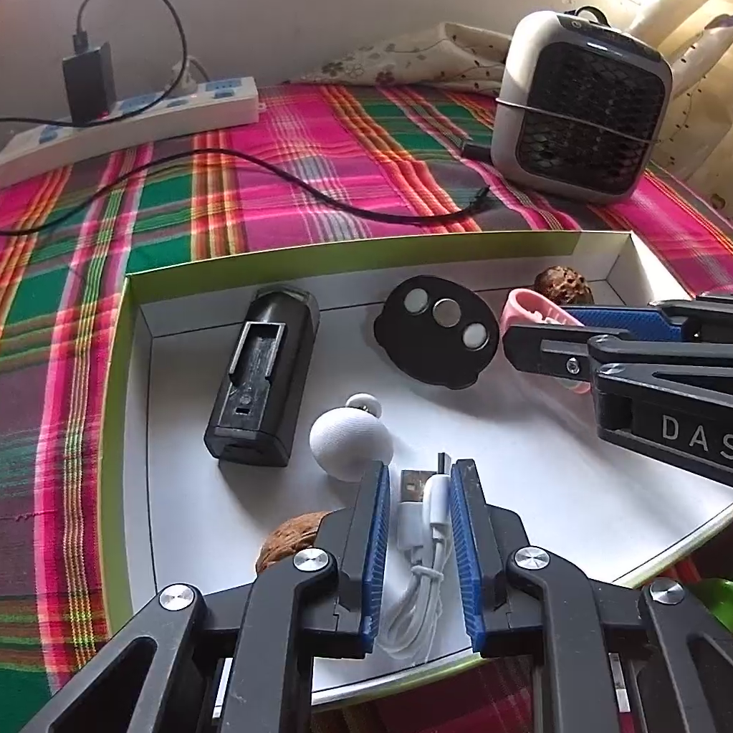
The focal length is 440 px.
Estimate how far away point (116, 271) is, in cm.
18.3
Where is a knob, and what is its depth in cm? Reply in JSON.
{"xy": [348, 439], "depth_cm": 12.7}
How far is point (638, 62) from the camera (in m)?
0.211
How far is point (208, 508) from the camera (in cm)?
12.5
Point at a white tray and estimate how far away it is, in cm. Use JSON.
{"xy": [562, 481], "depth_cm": 15.2}
